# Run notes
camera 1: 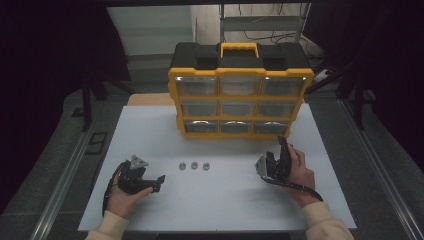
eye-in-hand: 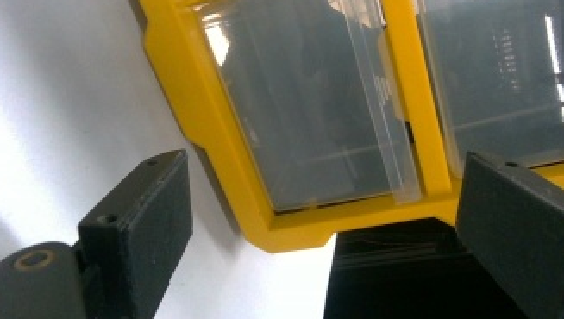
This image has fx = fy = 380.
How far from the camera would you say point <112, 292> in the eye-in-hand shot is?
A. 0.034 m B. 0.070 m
B. 0.070 m
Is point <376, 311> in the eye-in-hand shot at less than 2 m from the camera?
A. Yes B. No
A. Yes
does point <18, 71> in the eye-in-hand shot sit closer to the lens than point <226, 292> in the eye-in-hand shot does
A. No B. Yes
B. Yes
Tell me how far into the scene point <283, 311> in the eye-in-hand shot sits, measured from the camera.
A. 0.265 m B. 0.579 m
A. 0.265 m
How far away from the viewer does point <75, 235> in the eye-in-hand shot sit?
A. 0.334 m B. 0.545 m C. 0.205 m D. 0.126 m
D. 0.126 m
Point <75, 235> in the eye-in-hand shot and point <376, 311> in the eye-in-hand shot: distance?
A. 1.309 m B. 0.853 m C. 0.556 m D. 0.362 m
A. 1.309 m
